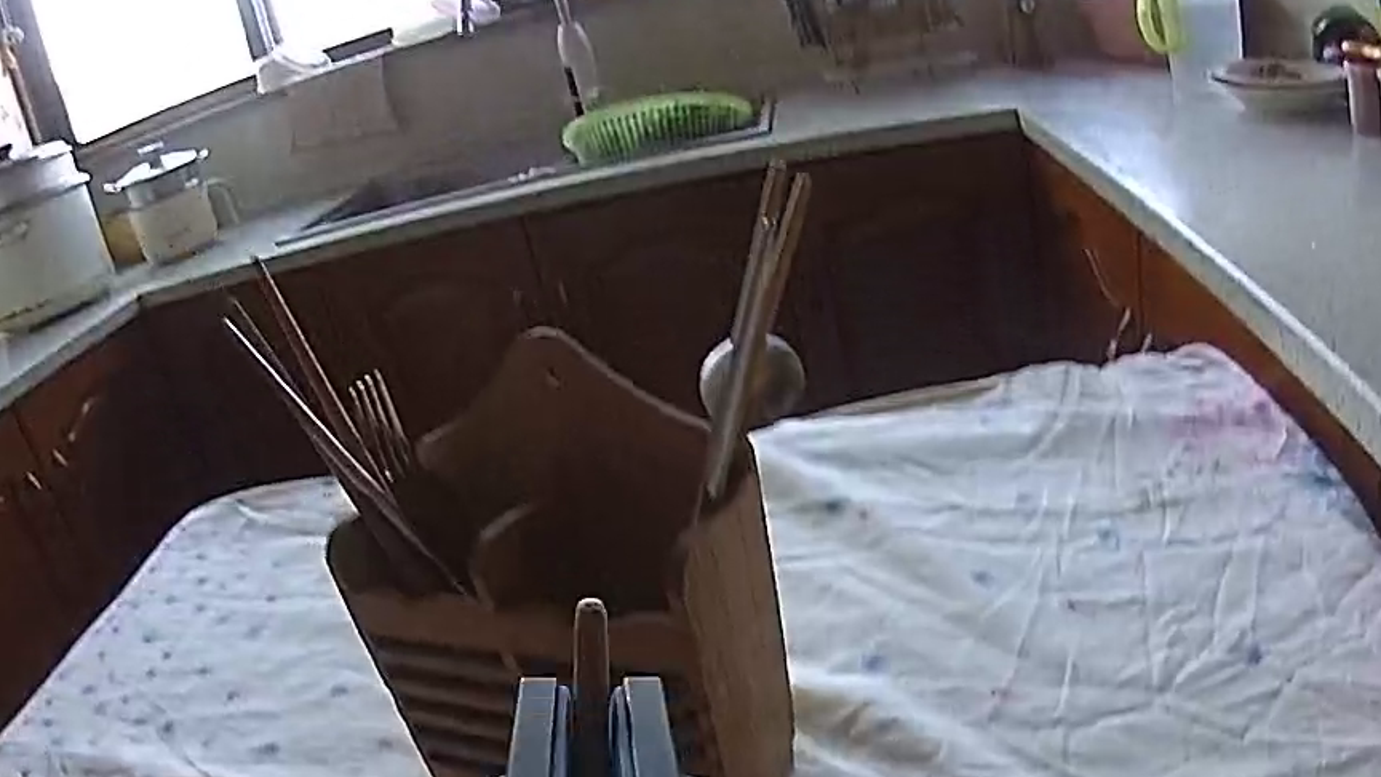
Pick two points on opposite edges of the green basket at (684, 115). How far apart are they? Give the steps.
Actual span ≈ 27.4 cm
Edges: (565, 143), (751, 103)
Span in pixels = sqrt((751 - 565)^2 + (143 - 103)^2) = 190 px
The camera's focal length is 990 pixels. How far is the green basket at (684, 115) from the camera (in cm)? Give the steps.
Depth = focal length * actual span / span in pixels = 990 * 27.4 / 190 = 142.8 cm
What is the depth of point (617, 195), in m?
1.273
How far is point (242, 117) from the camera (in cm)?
184.7
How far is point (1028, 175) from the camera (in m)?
1.120
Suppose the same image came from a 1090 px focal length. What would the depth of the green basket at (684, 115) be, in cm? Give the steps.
Depth = focal length * actual span / span in pixels = 1090 * 27.4 / 190 = 157.2 cm
